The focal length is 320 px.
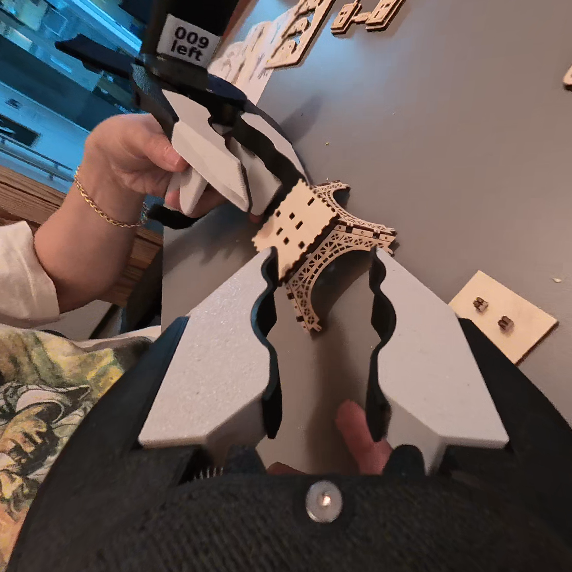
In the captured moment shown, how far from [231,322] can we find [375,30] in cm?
26.6

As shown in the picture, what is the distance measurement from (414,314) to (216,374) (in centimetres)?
5.6

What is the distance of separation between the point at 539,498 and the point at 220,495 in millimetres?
53

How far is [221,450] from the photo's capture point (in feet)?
0.222

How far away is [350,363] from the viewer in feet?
0.501

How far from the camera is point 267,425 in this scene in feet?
0.258

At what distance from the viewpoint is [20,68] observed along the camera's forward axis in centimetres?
435.3

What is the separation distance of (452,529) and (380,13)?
1.010 feet

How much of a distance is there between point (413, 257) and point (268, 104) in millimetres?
282

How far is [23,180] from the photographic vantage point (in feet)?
2.687

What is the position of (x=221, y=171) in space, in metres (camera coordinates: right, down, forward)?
(-0.032, -0.061, 0.174)

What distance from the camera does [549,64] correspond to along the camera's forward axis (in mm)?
124

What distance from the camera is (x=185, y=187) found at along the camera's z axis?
218mm

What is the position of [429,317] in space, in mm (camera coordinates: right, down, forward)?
(42, 9, 88)

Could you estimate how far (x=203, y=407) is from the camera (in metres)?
0.071

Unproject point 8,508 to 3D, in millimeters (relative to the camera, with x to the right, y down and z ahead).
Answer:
(-174, 142, 233)

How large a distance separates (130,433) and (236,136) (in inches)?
8.46

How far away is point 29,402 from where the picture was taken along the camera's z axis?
27.9cm
